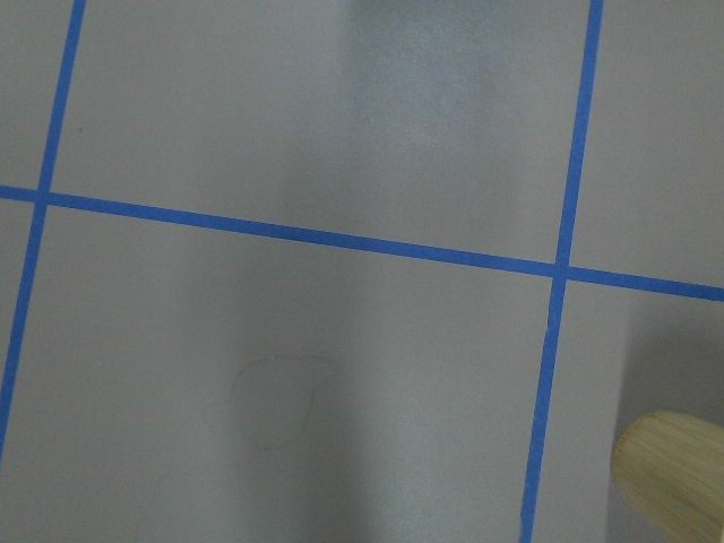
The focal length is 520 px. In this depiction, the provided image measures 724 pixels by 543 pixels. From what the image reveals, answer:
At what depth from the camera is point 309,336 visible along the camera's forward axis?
0.392m

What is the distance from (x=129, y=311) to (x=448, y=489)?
27.3 cm

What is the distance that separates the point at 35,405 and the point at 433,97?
38.2 cm

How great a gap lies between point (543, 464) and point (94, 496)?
0.335m

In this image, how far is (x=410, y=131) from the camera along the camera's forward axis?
0.396m

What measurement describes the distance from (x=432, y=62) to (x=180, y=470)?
361 mm

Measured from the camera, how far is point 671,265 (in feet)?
1.262

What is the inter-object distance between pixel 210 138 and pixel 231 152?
1.9cm

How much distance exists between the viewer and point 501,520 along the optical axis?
0.381m

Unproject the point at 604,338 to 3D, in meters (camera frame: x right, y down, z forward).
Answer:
(0.177, 0.051, 0.384)

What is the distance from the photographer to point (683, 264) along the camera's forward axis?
0.384 metres

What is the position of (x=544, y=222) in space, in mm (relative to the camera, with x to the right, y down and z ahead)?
(135, -35, 389)

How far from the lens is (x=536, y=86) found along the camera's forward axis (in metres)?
0.394

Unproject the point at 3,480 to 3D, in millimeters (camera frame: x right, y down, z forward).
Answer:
(-273, 160, 395)

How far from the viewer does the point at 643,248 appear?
38.6 centimetres

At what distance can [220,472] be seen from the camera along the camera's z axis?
390 millimetres

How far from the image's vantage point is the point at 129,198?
0.402 m

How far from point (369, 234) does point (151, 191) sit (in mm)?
171
